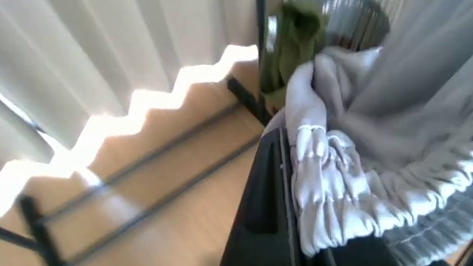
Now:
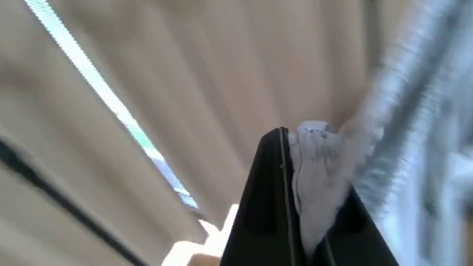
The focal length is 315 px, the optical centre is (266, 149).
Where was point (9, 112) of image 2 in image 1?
out of view
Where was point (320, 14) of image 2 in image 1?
out of view
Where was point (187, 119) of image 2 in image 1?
out of view
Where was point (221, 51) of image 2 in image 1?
out of view
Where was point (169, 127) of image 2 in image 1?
out of view
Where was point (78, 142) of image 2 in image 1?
out of view
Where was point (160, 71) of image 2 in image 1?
out of view
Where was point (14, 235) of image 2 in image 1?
out of view
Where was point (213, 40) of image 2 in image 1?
out of view
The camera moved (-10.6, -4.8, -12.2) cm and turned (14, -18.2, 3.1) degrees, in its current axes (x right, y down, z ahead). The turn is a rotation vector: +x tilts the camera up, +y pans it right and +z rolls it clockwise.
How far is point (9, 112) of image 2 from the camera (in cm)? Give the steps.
Same point in image 1: out of view, so can't triangulate
Depth by eye ≈ 67.0 cm
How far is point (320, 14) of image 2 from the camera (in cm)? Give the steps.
Same point in image 1: out of view, so can't triangulate
Depth by eye ≈ 90.2 cm
